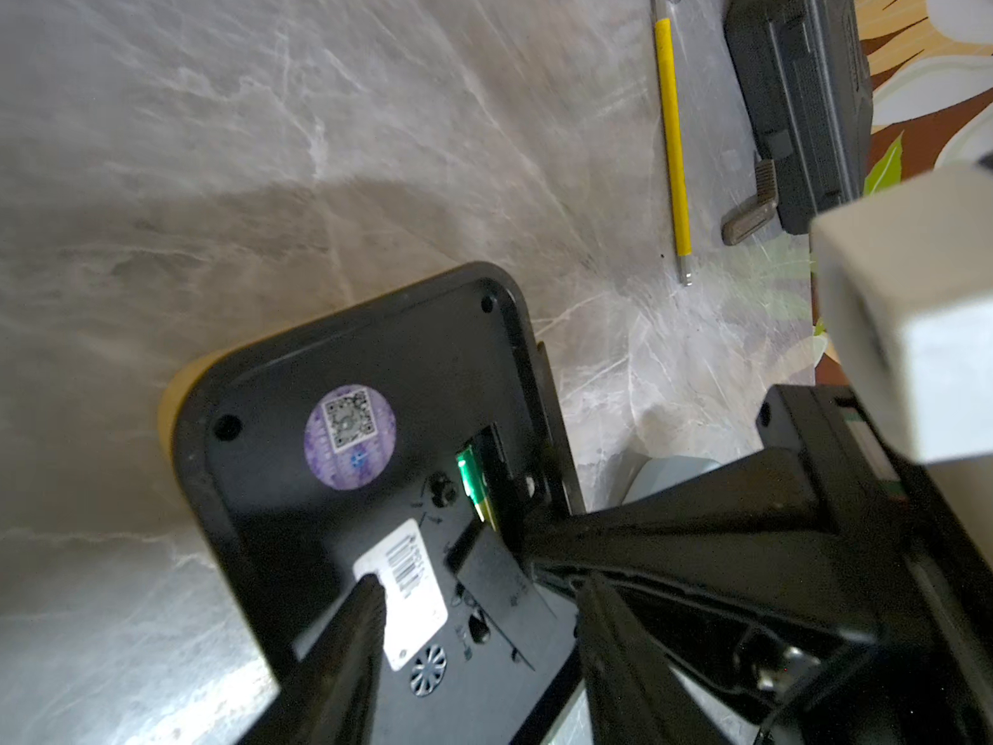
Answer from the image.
gripper-frame offset to the white label located at column 417, row 613?
Left: 17 mm; down: 20 mm; forward: 11 mm.

